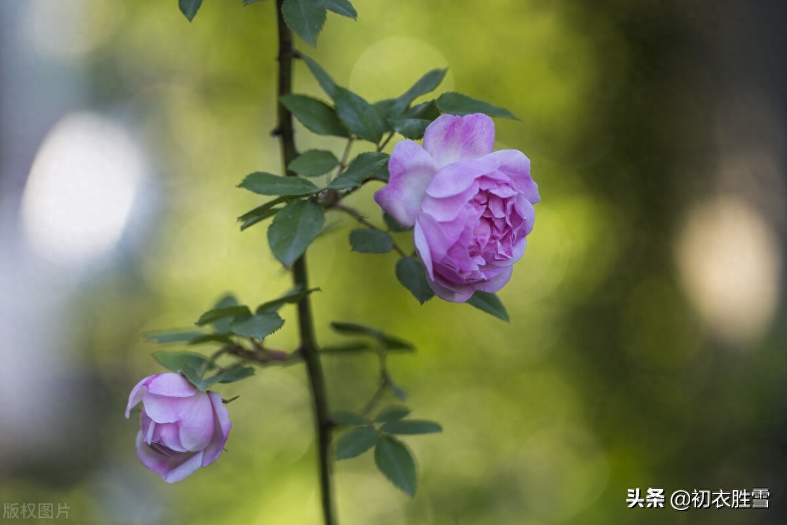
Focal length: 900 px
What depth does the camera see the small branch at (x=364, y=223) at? Approx. 34.2 centimetres
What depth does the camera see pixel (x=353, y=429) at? Approx. 38.6 centimetres
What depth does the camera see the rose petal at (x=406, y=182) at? Approx. 28.8 centimetres
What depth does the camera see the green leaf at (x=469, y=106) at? Approx. 32.1 centimetres
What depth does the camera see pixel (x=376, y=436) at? Approx. 38.5 centimetres
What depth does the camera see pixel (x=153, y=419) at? Approx. 30.1 centimetres
